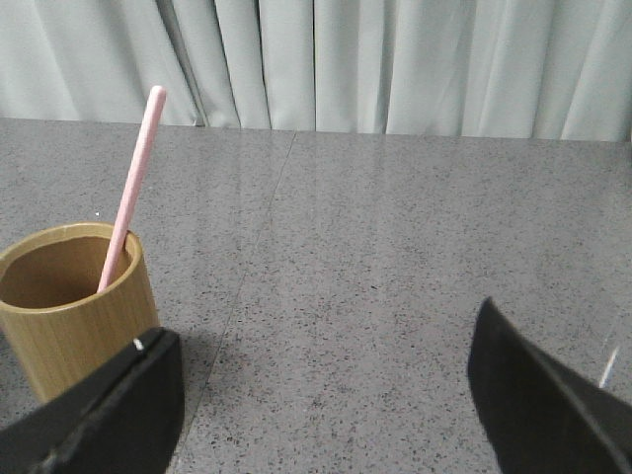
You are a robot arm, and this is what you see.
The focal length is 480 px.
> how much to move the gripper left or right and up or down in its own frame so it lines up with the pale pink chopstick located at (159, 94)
It's 89 millimeters to the left and 44 millimeters up in the gripper's frame.
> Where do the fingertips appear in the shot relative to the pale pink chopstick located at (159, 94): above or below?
In the shot, the fingertips are below the pale pink chopstick located at (159, 94).
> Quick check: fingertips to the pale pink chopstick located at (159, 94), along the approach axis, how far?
The pale pink chopstick located at (159, 94): 179 millimeters.
